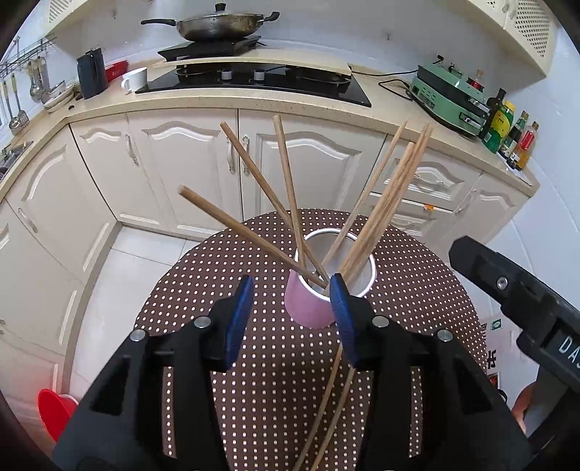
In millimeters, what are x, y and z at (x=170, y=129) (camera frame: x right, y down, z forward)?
(-365, -286, 563)

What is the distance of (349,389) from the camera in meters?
0.209

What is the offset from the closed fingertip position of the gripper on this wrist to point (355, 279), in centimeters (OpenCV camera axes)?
(6.5, 2.1, 8.6)

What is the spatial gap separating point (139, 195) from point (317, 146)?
782 millimetres

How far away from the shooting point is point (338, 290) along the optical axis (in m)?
0.104

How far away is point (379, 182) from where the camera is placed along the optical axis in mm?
649

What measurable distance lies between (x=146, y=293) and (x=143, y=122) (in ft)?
2.529

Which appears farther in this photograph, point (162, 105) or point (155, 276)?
point (155, 276)

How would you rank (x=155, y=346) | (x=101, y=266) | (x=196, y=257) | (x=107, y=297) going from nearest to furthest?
(x=155, y=346)
(x=196, y=257)
(x=107, y=297)
(x=101, y=266)

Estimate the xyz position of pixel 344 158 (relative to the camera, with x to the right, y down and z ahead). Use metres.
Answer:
(0.149, -0.185, 0.601)

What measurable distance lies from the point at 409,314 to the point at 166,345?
12.50 inches

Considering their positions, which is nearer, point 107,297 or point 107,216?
point 107,297

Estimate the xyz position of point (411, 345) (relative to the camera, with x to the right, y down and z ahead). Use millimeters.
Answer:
(45, 45, 65)

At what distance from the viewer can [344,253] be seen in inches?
8.95

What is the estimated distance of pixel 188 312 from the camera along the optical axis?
24.8cm

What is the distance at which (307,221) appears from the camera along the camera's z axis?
1.196ft

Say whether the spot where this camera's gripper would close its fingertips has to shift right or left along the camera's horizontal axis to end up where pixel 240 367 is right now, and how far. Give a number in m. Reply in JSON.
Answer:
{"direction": "left", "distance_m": 0.059}

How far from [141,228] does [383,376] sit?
4.403 feet

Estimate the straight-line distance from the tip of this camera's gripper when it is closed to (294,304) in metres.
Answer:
0.113

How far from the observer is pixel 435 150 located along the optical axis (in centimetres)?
52.4

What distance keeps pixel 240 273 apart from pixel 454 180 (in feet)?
2.342

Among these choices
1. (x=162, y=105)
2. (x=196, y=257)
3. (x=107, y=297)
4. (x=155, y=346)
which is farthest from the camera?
(x=107, y=297)

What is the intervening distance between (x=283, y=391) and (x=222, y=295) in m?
0.144

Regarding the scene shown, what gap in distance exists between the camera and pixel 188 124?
551mm

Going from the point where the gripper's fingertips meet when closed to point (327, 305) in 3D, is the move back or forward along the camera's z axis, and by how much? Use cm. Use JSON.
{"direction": "forward", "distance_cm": 5.8}

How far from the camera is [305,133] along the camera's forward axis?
552mm
